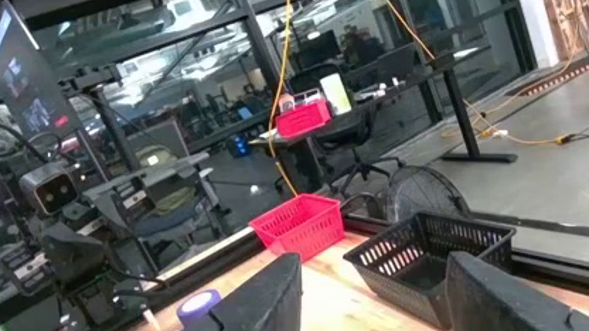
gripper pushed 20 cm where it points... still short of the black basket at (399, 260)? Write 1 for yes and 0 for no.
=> 1
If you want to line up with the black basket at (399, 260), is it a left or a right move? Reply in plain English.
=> From the hand's current position, the black basket at (399, 260) is to the right.
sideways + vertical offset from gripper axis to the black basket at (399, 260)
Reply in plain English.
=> To center the black basket at (399, 260) on the tool axis, the gripper moves 6.2 cm right and 20.5 cm down.
